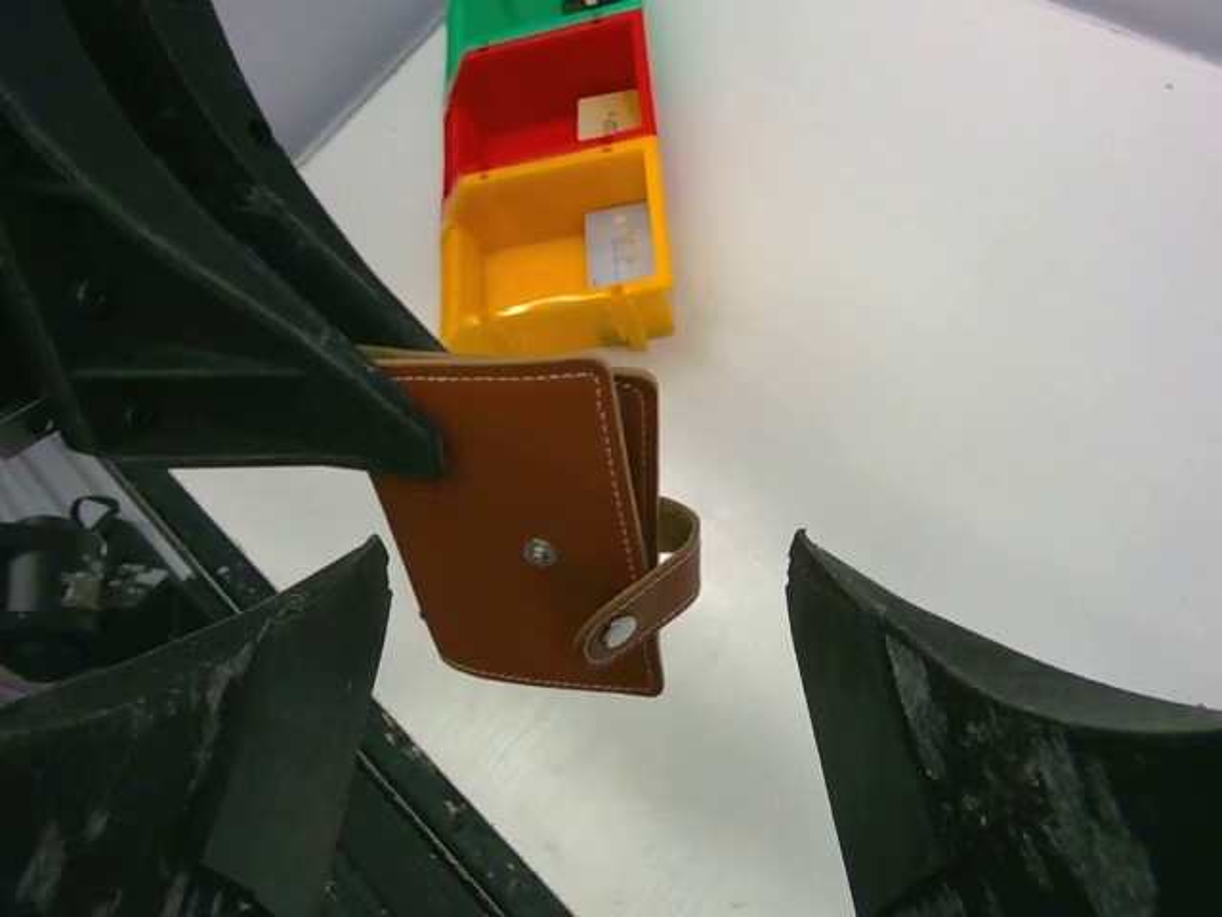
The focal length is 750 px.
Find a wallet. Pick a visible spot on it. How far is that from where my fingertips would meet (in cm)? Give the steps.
Where the fingertips would meet: pixel (585, 562), depth ~ 14.9 cm
Wallet: pixel (548, 562), depth ~ 18.9 cm
Forward = object depth - fingertip depth = 18.9 - 14.9 = 4.0 cm
Right of the fingertips ~ -1.1 cm
Down from the fingertips ~ 0.5 cm
Straight-line distance = sqrt(forward**2 + right**2 + down**2) = sqrt(4.0**2 + (-1.1)**2 + 0.5**2) = 4.2 cm
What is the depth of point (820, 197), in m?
0.551
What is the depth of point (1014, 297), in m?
0.492
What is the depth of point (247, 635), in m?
0.098
